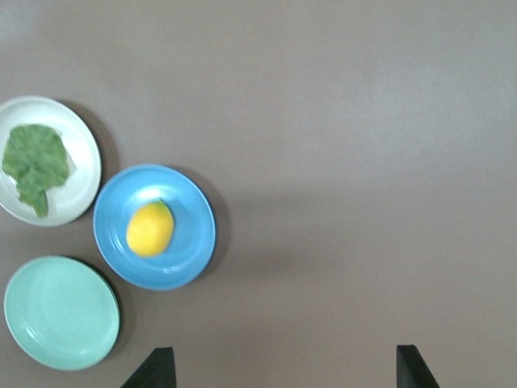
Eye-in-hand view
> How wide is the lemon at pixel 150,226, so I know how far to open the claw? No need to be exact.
8 cm
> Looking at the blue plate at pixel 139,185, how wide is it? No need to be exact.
20 cm
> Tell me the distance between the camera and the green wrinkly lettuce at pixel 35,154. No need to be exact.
60 cm
